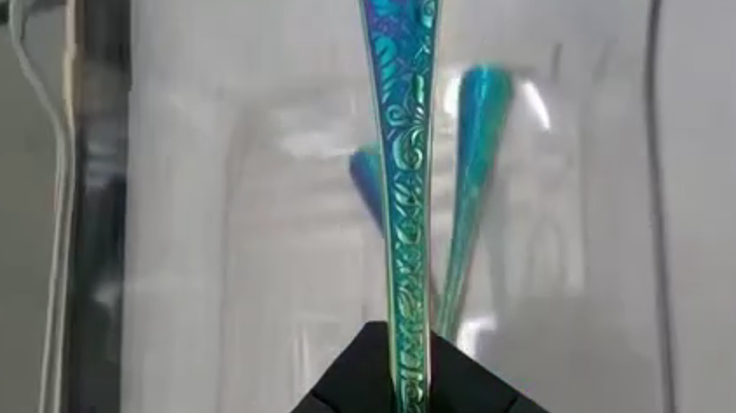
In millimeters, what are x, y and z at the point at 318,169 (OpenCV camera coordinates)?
(-23, -17, 265)

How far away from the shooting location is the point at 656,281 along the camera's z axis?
20.8 centimetres

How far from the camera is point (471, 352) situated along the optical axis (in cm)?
22.2

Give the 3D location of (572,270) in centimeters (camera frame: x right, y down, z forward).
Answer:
(7.8, 2.5, 21.8)

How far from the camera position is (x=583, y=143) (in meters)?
0.226

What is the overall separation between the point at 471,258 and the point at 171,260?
144mm

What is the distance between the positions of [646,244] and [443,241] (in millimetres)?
75

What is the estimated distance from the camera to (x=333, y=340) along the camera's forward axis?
9.63 inches

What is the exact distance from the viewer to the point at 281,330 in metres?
0.255

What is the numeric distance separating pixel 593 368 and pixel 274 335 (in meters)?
0.135

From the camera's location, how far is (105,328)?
258mm

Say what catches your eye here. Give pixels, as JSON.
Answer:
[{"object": "teal iridescent fork", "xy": [402, 161]}]

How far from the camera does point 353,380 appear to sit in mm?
77

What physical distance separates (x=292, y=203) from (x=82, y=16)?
14.2cm

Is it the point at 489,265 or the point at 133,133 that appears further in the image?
the point at 133,133

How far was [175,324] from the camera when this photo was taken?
26.5cm

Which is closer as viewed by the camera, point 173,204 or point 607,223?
point 607,223

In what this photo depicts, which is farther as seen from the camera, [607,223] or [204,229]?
[204,229]
